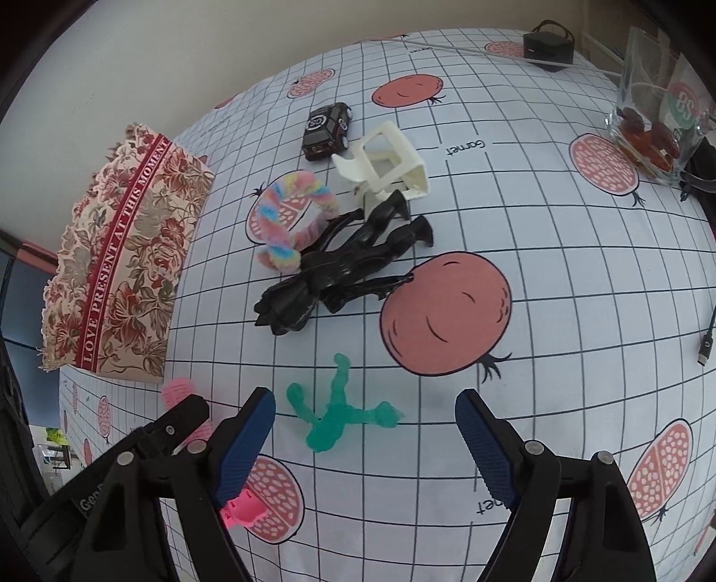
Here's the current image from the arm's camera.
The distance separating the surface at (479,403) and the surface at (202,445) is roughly 9.8 centimetres.
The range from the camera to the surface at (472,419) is 9.3 centimetres.
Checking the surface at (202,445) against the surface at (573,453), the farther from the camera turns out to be the surface at (573,453).
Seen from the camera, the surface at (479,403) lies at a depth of 9.4 centimetres.
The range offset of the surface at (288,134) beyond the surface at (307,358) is 6.9 centimetres.
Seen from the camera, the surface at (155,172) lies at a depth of 17.6 centimetres.
